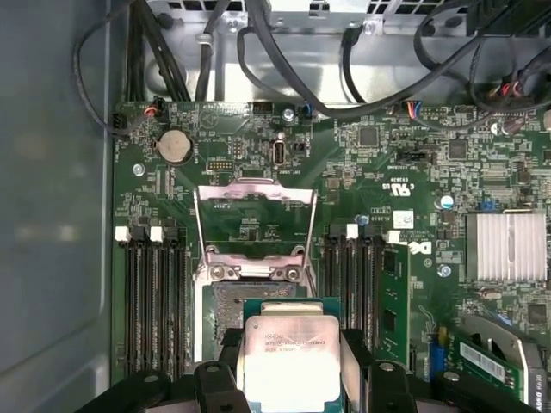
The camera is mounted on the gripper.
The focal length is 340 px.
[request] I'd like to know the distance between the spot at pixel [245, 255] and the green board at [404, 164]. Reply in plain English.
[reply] The green board at [404, 164] lies at a distance from the spot at pixel [245, 255] of about 12cm.
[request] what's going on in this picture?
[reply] a black gripper is holding a processor over the socket area of a green circuit board inside a metal case, with cables running along the top.
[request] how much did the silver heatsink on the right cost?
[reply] i can't tell its price from a photo.
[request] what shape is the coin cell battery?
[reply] round, like a disc
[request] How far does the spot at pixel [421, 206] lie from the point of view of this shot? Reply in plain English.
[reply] The spot at pixel [421, 206] is at a depth of 22cm.
